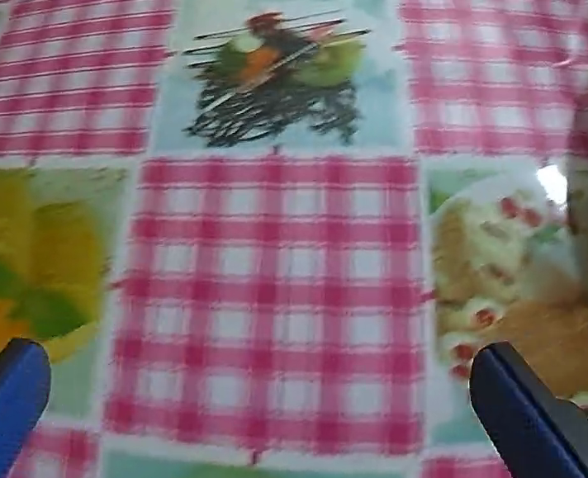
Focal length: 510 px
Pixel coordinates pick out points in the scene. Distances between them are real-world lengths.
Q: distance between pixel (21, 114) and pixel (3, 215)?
About 2.4 inches
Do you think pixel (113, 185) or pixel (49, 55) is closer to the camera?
Pixel (113, 185)
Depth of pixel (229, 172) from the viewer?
About 8.7 inches
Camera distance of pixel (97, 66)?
About 9.8 inches
